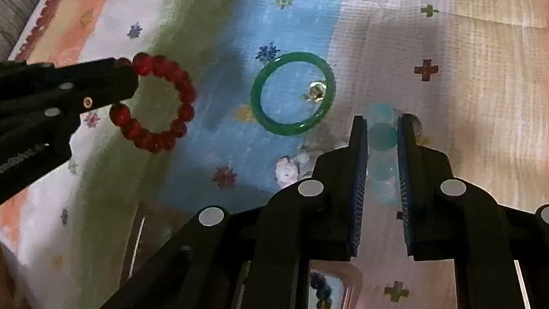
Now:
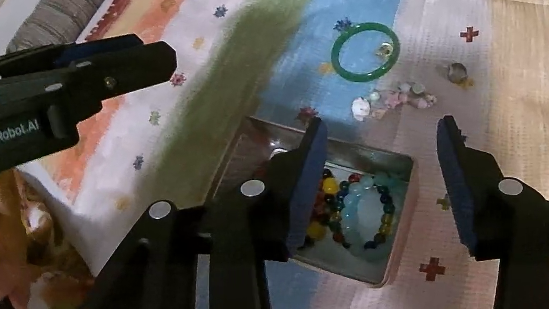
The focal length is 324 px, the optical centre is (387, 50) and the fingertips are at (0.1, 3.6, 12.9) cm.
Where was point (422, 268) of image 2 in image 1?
out of view
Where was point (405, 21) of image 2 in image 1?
[342, 49]
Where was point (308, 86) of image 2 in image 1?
[224, 138]
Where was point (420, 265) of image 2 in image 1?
out of view
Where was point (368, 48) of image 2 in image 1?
[296, 87]
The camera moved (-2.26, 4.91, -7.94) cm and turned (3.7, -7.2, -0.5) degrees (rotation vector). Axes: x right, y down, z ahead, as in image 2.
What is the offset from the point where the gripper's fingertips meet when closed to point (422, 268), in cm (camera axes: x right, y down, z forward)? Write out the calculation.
Match in image 1: out of view, so can't triangulate
Estimated depth ≈ 20.2 cm
Right of the camera ≈ 2.7 cm
Down from the camera ≈ 16.4 cm
Offset = (right, down, depth) − fingertips = (2.7, 16.4, 20.2) − (0.1, 3.6, 12.9) = (2.6, 12.8, 7.3) cm
If I closed now, would that point be between the fingertips? no
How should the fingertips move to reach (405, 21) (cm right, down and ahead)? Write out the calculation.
Match in image 1: (342, 49)
Lens distortion: small
Corrected for the turn = (342, 49) rotated by (-3.7, 7.2, 0.5) degrees = (383, 70)
Disparity in y = 70 − 21 = 49 px
Pixels from centre = 70 − 50 = 20 px
Depth = (focal length × move down − pixels from centre × move ahead) / disparity = (324 × 4.91 − 20 × (-7.94)) / 49 = (1590.84 − (-158.8)) / 49 = 1749.64 / 49 = 35.7 cm
Right of the camera = (x − centre x) × depth / focal length = (405 − 387) × 35.7 / 324 = 2.0 cm
Down from the camera = (y − centre y) × depth / focal length = (21 − 50) × 35.7 / 324 = -3.2 cm
Offset = (right, down, depth) − fingertips = (2.0, -3.2, 35.7) − (0.1, 3.6, 12.9) = (1.9, -6.8, 22.8) cm
If I closed now, would that point be between the fingertips? no
